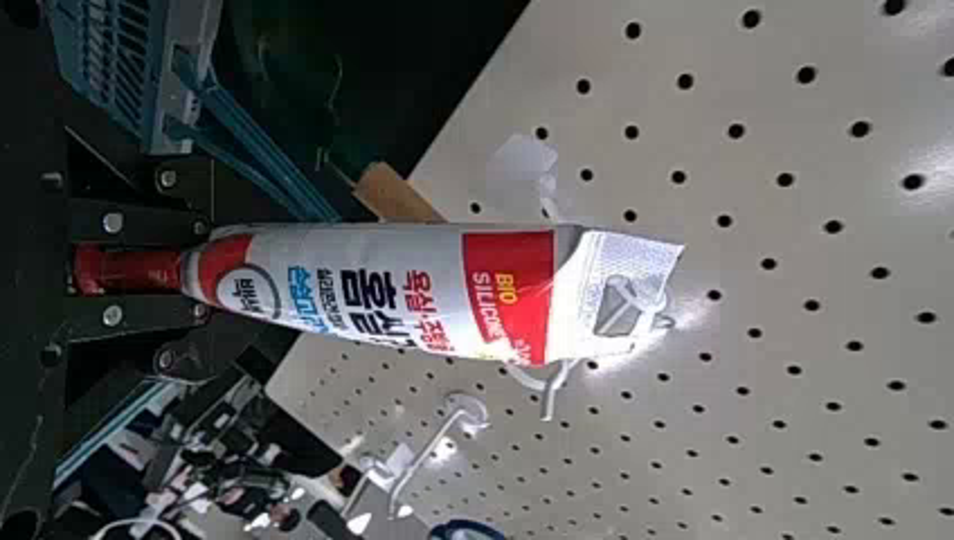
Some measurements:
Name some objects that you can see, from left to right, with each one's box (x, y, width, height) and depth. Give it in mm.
white pegboard hook: [342, 452, 52, 68], 492 mm
brown cardboard piece: [353, 162, 93, 61], 187 mm
white pegboard hook: [389, 392, 99, 128], 366 mm

